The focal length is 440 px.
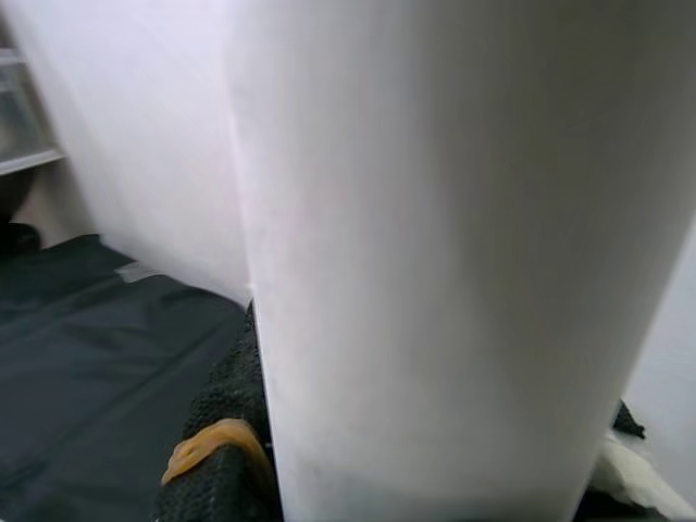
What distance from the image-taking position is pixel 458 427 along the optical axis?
2.24 inches

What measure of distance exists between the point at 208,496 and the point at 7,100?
68.8 centimetres

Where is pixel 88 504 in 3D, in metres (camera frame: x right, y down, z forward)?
(-0.145, 0.137, 0.244)

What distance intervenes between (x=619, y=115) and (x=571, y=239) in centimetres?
1.3

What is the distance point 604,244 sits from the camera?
0.051 metres

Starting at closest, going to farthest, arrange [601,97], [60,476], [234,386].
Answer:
[601,97]
[234,386]
[60,476]

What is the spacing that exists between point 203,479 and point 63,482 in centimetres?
26.7

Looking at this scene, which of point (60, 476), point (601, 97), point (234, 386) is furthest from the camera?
point (60, 476)

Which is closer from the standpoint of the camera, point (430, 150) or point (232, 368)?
point (430, 150)

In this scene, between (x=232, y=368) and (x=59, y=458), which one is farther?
(x=59, y=458)

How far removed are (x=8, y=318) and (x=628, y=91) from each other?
0.520 meters

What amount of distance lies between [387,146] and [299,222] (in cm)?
1.4

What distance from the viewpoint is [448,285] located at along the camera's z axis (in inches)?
1.92

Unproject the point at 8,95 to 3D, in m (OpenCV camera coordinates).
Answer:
(-0.433, -0.208, 0.553)

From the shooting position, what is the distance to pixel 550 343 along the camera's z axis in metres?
0.053

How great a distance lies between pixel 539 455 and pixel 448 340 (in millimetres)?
24

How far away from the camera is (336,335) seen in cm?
5.5

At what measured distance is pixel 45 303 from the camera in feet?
1.426

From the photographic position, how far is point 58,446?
28.2 centimetres

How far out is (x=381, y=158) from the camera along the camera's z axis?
45 mm

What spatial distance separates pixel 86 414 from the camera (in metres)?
0.304

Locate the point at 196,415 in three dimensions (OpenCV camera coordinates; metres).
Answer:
(-0.023, 0.023, 0.065)

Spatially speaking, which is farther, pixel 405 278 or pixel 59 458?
pixel 59 458
